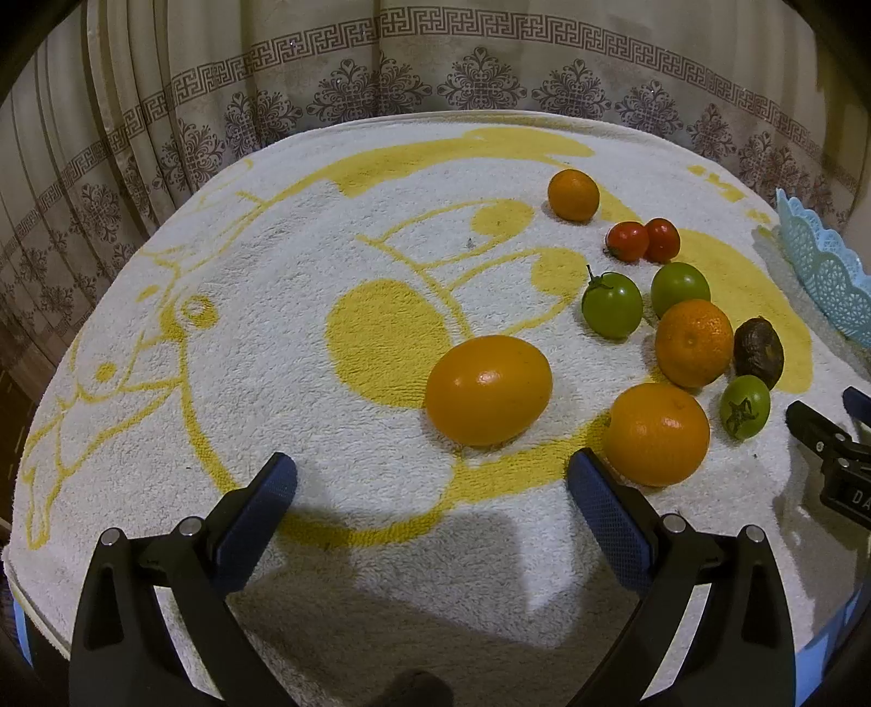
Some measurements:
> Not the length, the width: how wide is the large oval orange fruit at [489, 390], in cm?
The real width of the large oval orange fruit at [489, 390] is roughly 4 cm.
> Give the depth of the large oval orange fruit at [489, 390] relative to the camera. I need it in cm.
In this image, the depth of the large oval orange fruit at [489, 390] is roughly 10 cm.
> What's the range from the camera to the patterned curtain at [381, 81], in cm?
Looking through the camera, the patterned curtain at [381, 81] is about 37 cm away.
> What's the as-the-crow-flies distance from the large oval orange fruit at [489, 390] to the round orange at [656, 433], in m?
Straight-line distance, the large oval orange fruit at [489, 390] to the round orange at [656, 433]: 0.06 m.
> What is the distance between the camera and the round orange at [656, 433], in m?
From the lens, the round orange at [656, 433] is about 0.09 m away.
